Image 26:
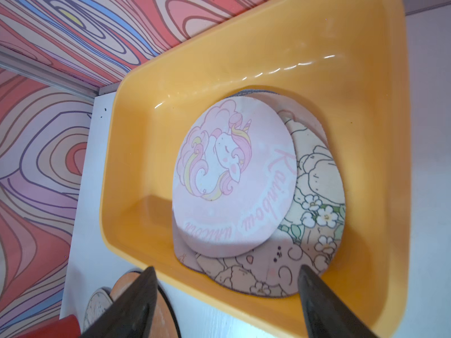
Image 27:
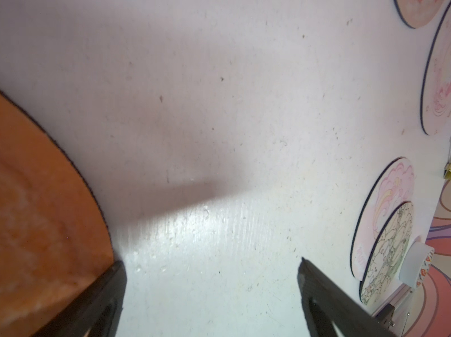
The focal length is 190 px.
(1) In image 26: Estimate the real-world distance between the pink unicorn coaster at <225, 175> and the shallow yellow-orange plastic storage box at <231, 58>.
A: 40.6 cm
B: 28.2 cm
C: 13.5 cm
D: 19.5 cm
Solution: C
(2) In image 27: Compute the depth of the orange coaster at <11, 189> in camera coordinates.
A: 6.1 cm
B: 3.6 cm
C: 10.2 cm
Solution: A
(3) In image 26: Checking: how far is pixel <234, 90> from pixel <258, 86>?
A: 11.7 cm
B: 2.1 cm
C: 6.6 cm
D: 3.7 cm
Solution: D
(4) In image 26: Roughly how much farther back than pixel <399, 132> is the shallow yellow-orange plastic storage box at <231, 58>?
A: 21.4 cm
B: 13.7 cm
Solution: B
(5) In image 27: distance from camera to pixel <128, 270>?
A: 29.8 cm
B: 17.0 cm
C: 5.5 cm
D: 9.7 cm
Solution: D
